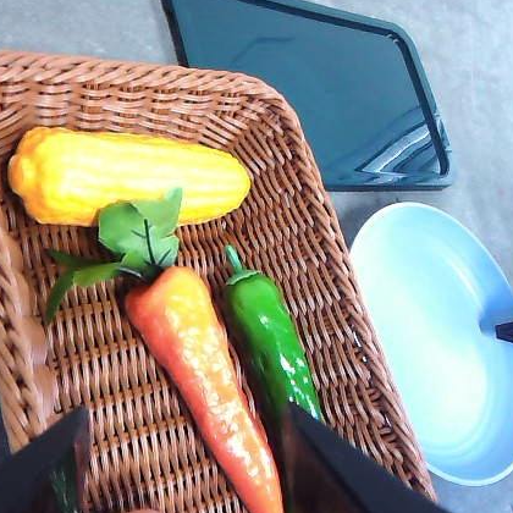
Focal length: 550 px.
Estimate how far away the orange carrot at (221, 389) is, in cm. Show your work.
True size ≈ 12.4 cm
Edge pixels: (155, 281), (279, 484)
Apparent size = sqrt((279 - 155)^2 + (484 - 281)^2) = 238 px
Distance = focal length * true size / apparent size = 550 * 12.4 / 238 = 28.7 cm
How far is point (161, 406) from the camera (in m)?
0.29
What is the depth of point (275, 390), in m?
0.30
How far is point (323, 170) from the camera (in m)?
0.41
